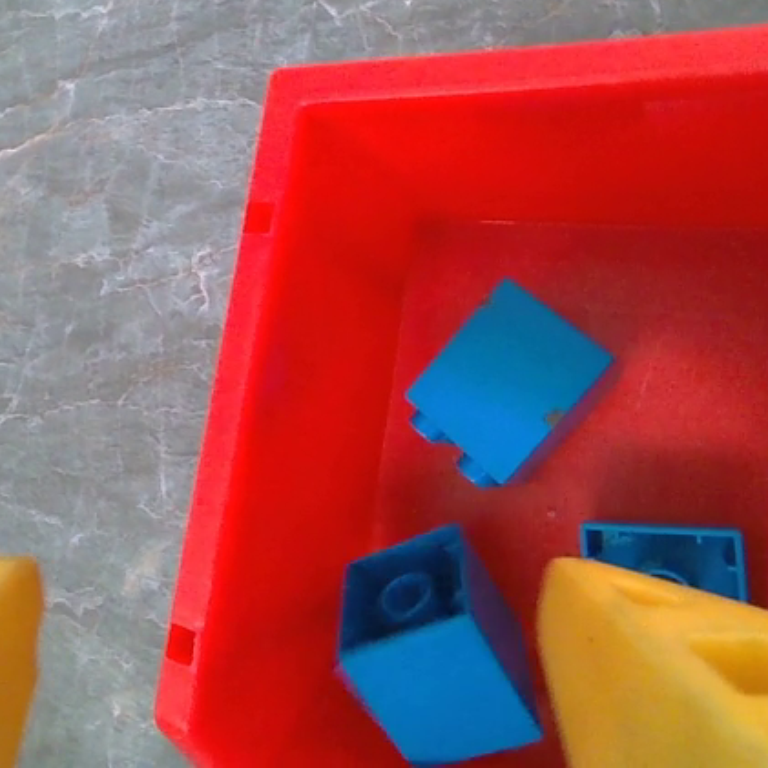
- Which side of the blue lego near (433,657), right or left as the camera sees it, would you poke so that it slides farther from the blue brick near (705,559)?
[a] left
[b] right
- b
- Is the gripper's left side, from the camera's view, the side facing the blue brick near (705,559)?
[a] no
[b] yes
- a
